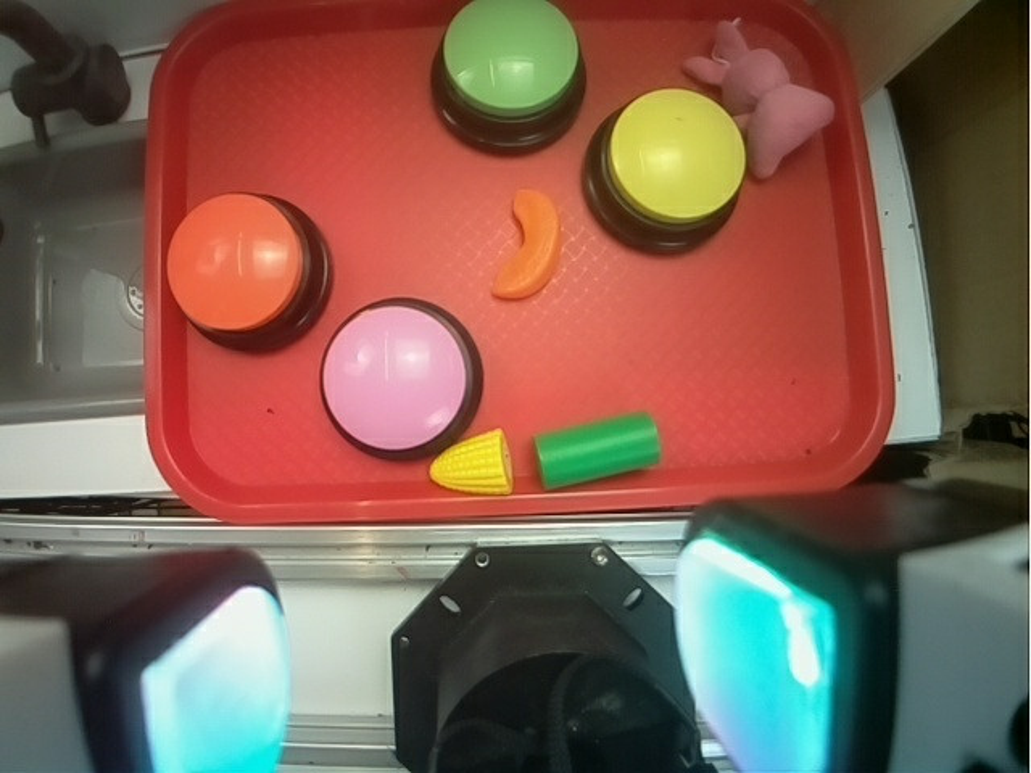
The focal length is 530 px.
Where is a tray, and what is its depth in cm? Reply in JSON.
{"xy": [806, 401], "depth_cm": 29.7}
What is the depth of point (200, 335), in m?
0.29
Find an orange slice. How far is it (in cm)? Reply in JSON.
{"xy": [529, 243], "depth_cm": 29.0}
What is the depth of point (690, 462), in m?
0.29
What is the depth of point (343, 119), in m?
0.30
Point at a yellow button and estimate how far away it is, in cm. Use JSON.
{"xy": [675, 155], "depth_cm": 26.4}
